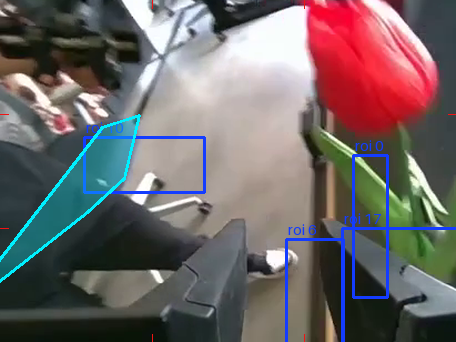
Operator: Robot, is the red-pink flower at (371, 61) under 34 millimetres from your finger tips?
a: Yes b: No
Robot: b
